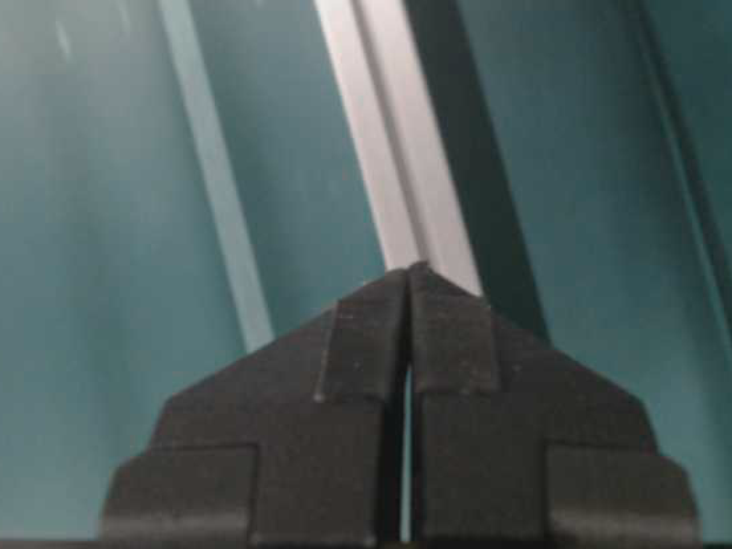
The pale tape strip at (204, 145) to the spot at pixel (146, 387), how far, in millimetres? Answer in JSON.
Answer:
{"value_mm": 105}
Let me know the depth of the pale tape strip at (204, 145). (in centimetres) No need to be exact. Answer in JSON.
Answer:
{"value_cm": 37}
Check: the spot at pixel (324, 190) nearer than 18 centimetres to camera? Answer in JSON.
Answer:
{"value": false}
